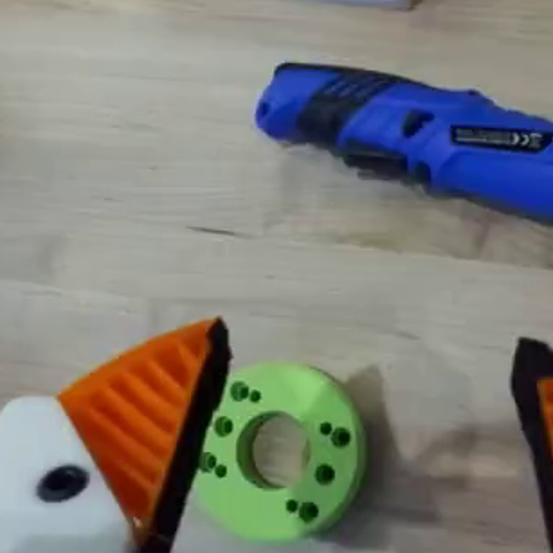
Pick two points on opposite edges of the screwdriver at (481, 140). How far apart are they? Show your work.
Actual size: about 4.9 cm
Opposite edges: (465, 198), (493, 101)
Apparent size = sqrt((493 - 465)^2 + (198 - 101)^2) = 101 px
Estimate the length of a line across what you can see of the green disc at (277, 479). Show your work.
Actual size: about 8.6 cm
Opposite edges: (259, 540), (312, 367)
Apparent size = sqrt((312 - 259)^2 + (540 - 367)^2) = 181 px
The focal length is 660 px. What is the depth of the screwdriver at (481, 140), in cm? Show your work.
Distance from the camera = focal length * actual size / apparent size = 660 * 4.9 / 101 = 32.0 cm
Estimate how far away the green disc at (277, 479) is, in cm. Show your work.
Distance from the camera = focal length * actual size / apparent size = 660 * 8.6 / 181 = 31.4 cm
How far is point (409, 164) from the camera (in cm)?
33.3
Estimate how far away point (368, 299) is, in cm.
35.0
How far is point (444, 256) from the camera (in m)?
0.348
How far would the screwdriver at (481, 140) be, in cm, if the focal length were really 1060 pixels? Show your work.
Distance from the camera = focal length * actual size / apparent size = 1060 * 4.9 / 101 = 51.4 cm
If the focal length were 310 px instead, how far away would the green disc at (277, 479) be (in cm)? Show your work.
Distance from the camera = focal length * actual size / apparent size = 310 * 8.6 / 181 = 14.7 cm
